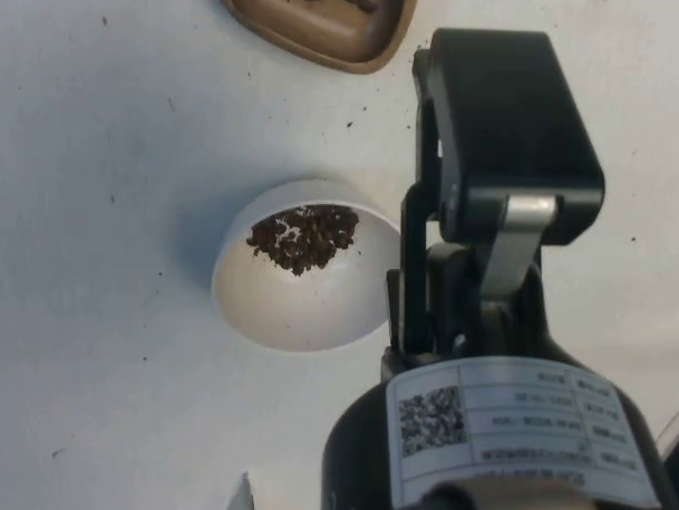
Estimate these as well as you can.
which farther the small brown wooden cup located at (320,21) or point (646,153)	point (646,153)
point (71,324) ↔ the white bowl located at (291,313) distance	149 millimeters
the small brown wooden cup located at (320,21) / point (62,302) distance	245 millimeters
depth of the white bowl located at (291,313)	435 millimeters
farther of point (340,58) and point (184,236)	point (184,236)
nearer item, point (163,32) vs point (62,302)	point (163,32)
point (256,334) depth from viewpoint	413 millimeters
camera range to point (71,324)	453 millimeters
